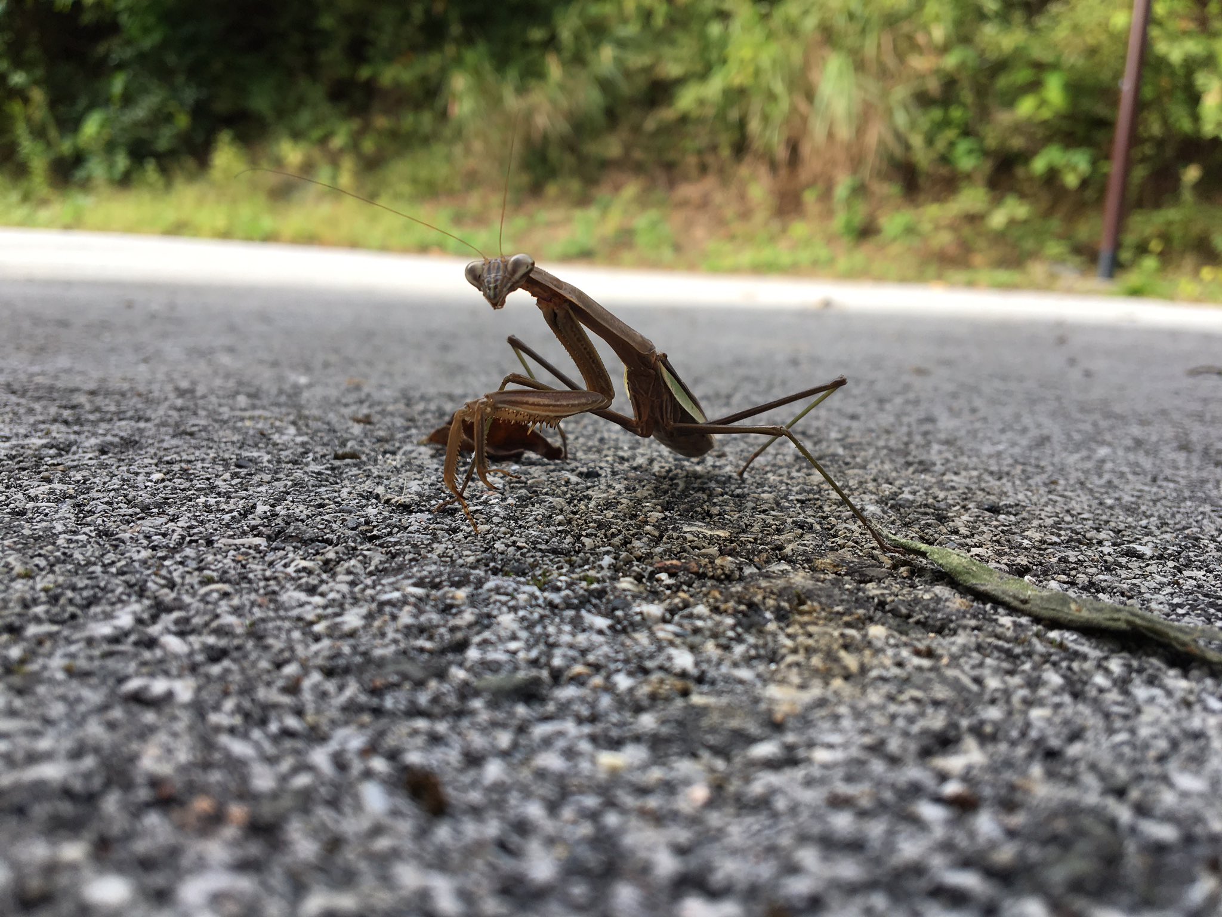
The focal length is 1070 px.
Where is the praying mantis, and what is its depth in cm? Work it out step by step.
Position in the image: (594, 390)
Edge pixels: (247, 170), (892, 547)
Size in pixels = √((892 - 247)² + (547 - 170)²) = 747 px
True size ≈ 11.8 cm
Distance = focal length · true size / size in pixels = 1070 · 11.8 / 747 = 16.9 cm
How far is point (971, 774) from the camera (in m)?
0.107
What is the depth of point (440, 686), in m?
0.118
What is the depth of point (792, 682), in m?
0.121
